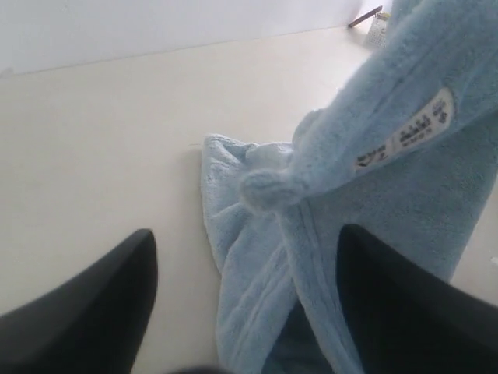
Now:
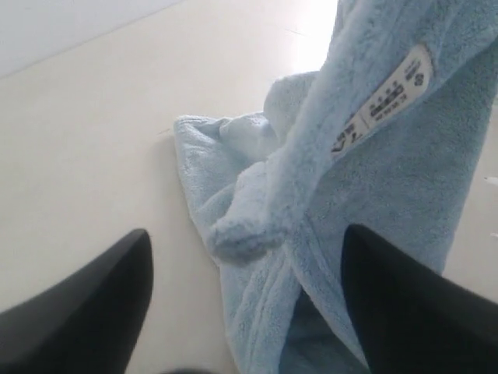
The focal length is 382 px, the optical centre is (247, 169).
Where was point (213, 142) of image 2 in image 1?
[237, 162]
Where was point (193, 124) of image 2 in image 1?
[222, 142]
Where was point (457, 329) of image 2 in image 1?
on the gripper
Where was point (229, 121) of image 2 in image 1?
[256, 146]
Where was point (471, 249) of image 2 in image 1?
hidden
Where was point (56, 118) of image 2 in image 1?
[101, 110]
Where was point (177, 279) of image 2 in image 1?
[181, 273]
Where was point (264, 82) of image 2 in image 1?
[294, 122]
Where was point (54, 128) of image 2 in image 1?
[97, 119]
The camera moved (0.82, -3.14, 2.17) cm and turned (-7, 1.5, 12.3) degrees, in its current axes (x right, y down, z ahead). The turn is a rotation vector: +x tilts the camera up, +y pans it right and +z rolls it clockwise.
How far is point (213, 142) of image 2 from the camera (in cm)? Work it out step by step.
In image 1: (237, 162)
Lens distortion: small
With the camera's turn undone = (237, 162) rotated by (7, -1.5, -12.3) degrees = (221, 119)
Parallax in y = 119 - 142 = -23 px
Pixels from centre = 119 - 169 = -50 px
Depth = (focal length * move down - pixels from centre * move ahead) / parallax = (382 * (-3.14) - (-50) * 2.17) / (-23) = (-1199.48 - (-108.5)) / (-23) = -1090.98 / (-23) = 47.4 cm
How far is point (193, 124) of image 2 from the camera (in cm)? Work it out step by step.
In image 1: (222, 142)
Lens distortion: small
With the camera's turn undone = (222, 142) rotated by (7, -1.5, -12.3) degrees = (201, 102)
Parallax in y = 102 - 124 = -22 px
Pixels from centre = 102 - 169 = -67 px
Depth = (focal length * move down - pixels from centre * move ahead) / parallax = (382 * (-3.14) - (-67) * 2.17) / (-22) = (-1199.48 - (-145.39)) / (-22) = -1054.09 / (-22) = 47.9 cm
